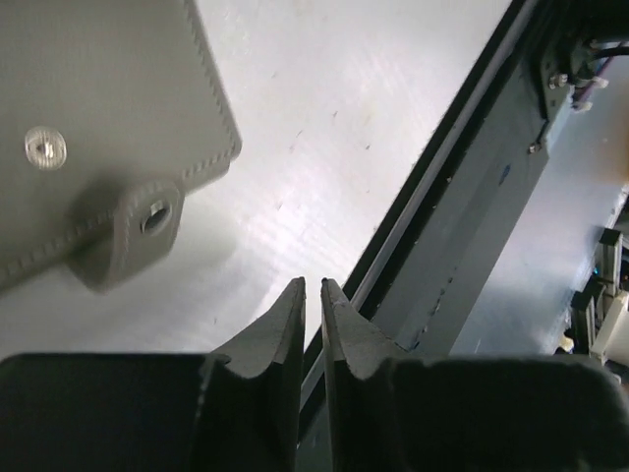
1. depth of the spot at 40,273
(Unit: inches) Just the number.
4.3
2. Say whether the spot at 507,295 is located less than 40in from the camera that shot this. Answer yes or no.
yes
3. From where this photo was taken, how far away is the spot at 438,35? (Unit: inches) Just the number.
8.2
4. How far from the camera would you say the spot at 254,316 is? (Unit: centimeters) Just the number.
17.2
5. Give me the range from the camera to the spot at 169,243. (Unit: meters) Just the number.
0.119
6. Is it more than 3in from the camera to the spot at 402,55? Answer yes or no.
yes
